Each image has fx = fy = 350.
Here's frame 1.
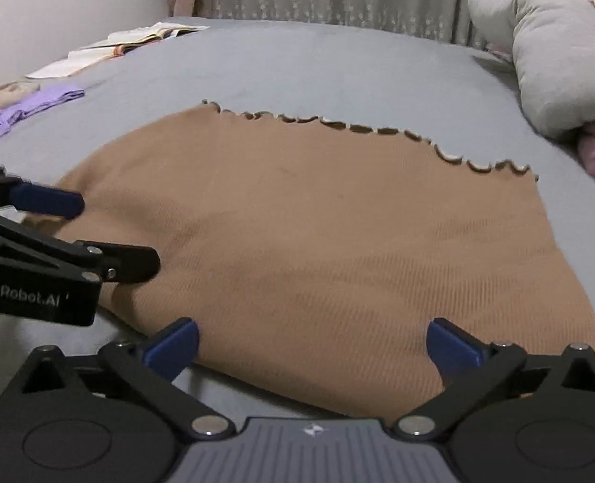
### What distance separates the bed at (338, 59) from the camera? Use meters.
Roughly 0.656 m

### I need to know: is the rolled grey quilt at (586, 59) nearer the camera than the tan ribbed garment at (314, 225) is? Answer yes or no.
No

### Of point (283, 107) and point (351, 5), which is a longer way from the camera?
Point (351, 5)

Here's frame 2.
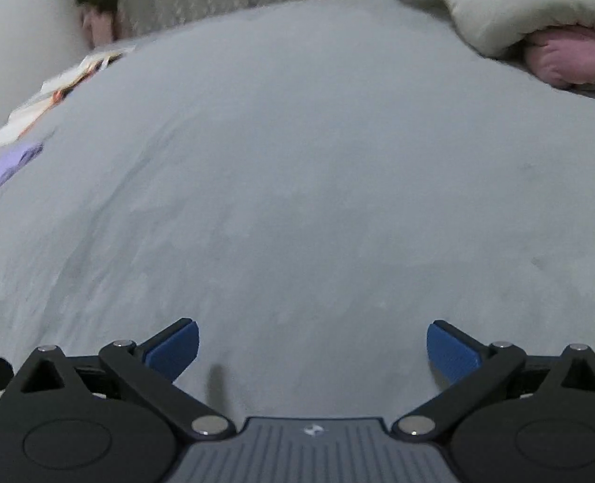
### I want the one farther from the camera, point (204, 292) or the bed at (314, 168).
The bed at (314, 168)

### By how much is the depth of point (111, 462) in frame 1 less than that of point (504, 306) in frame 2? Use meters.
0.122 m

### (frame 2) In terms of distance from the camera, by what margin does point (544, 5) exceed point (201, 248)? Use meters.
Roughly 0.060 m

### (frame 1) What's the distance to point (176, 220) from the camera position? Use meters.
Roughly 0.195 m

